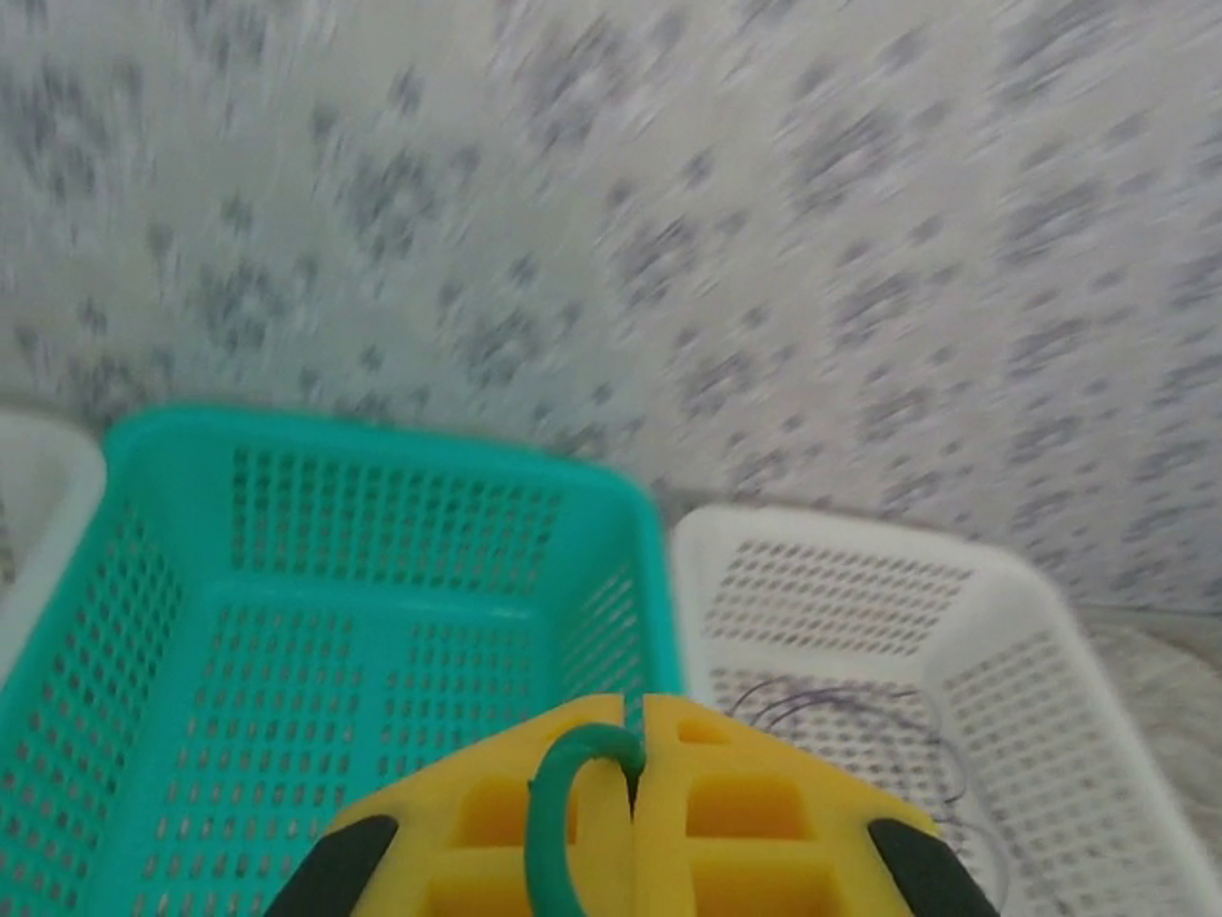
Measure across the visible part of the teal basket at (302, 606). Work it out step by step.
Actual size ≈ 25.1 cm
Edges: (20, 661), (676, 661)
Size in the image = 676 − 20 = 656 px
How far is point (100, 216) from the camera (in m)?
0.29
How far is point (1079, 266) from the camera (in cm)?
37.1
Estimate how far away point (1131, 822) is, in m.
0.39
